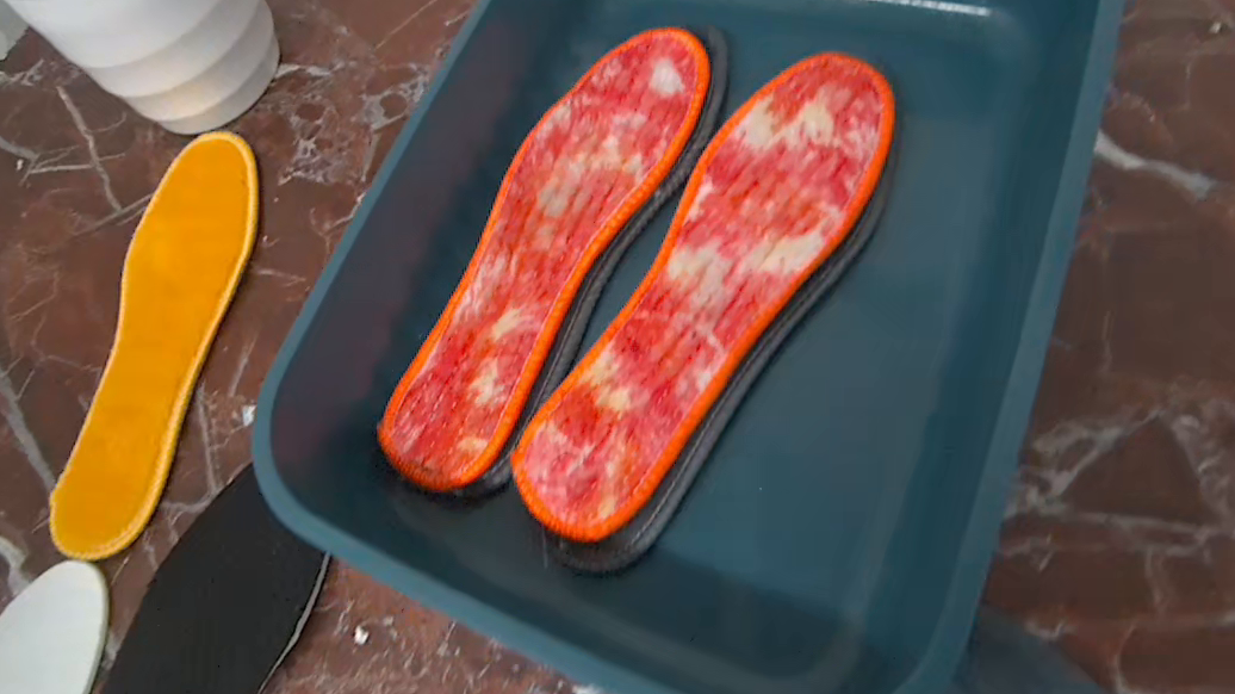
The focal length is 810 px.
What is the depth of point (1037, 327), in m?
0.24
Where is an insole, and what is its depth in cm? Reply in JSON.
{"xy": [606, 147], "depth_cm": 38.0}
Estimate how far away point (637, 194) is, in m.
0.36
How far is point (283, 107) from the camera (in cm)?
48.6
